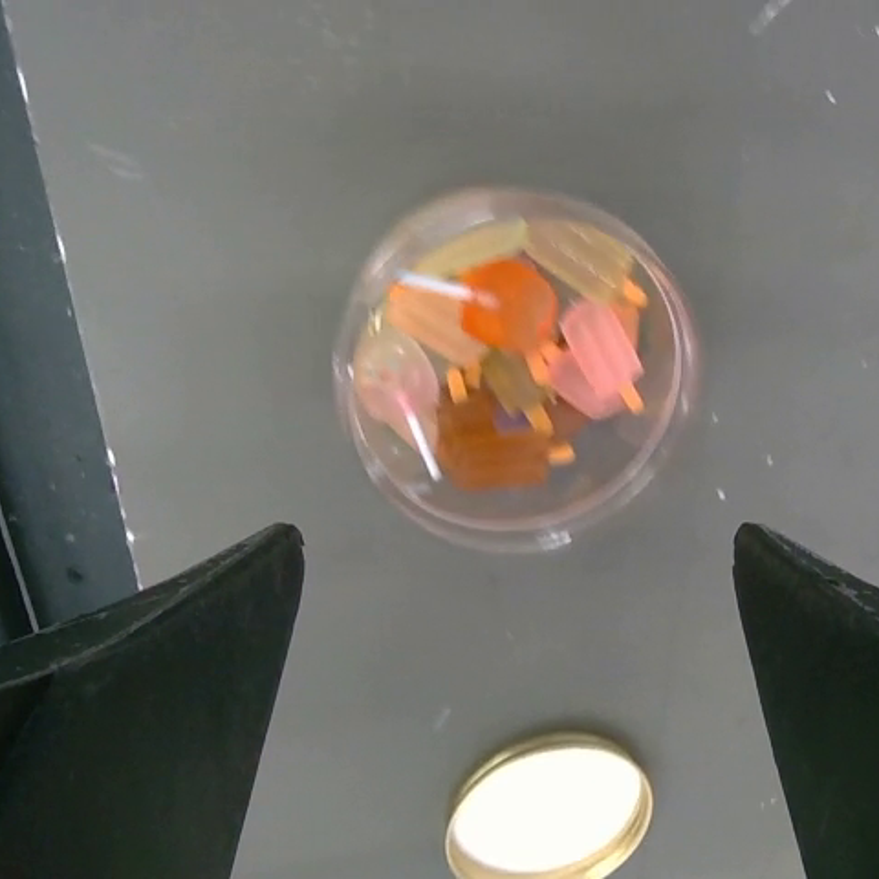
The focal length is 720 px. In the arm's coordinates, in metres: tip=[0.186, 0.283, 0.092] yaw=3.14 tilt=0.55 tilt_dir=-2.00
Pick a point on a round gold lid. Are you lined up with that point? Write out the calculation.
Round gold lid: at (559, 806)
Spot straight below the gripper: (476, 454)
Error right in the image ≈ 0.036 m
Error up in the image ≈ -0.173 m
Image right, in the arm's axes = (cos(yaw), sin(yaw)) = (cos(3.14), sin(3.14)) = (-1.000, 0.002)
Image up, in the arm's axes = (-sin(yaw), cos(yaw)) = (-0.002, -1.000)
Move = error right · image right + error up · image up = 0.036 · (-1.000, 0.002) + (-0.173) · (-0.002, -1.000) = (-0.036, 0.173) m
Target = tip + move = (0.186, 0.283) + (-0.036, 0.173) = (0.150, 0.456) m
Distance to move = √((-0.036)² + 0.173²) = 0.177 m
Lined up (within 0.02 m)? 0.177 ≥ 0.02, so no
